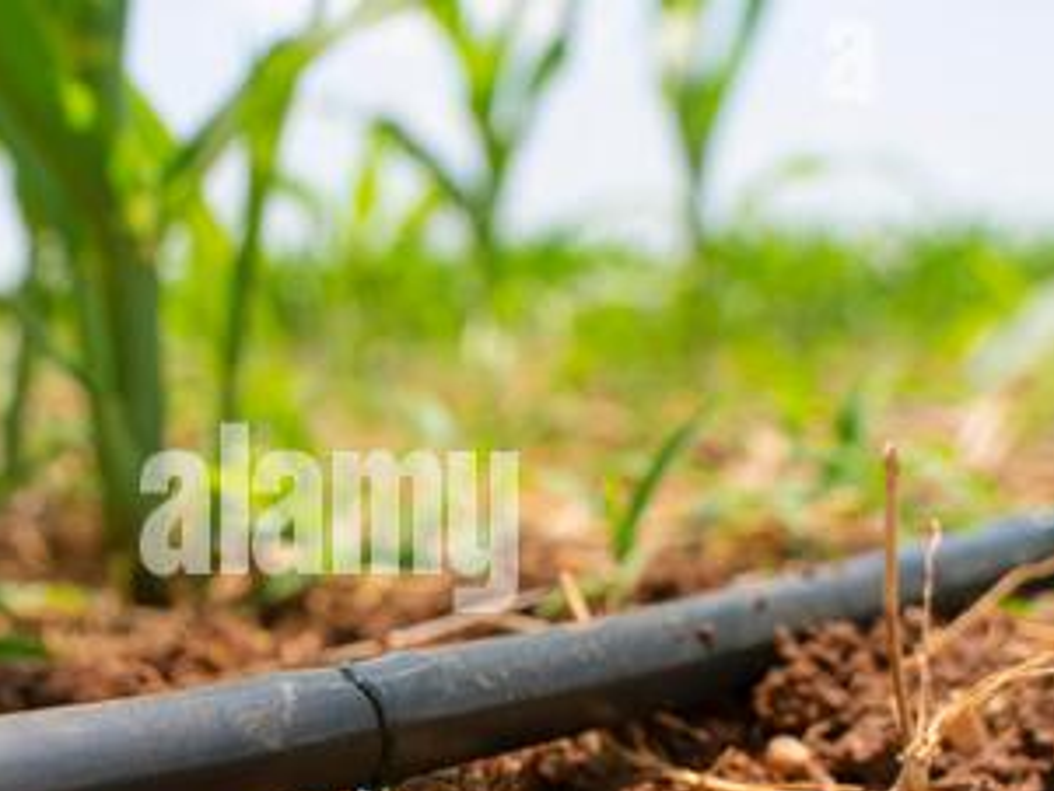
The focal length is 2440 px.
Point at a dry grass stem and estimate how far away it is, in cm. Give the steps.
Location: (894, 593)
Endpoints: (887, 446), (905, 740)
Apparent size = √((905 − 887)² + (740 − 446)²) = 295 px
Physical size ≈ 4.7 cm
Depth = focal length × physical size ÷ apparent size = 2440 × 4.7 ÷ 295 = 38.9 cm
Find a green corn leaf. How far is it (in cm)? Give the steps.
Location: (653, 484)
Endpoints: (614, 558), (702, 407)
Apparent size = √((702 − 614)² + (558 − 407)²) = 175 px
Physical size ≈ 3.4 cm
Depth = focal length × physical size ÷ apparent size = 2440 × 3.4 ÷ 175 = 47.4 cm
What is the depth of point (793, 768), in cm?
41.7
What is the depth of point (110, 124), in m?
0.527
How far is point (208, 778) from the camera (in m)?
0.356
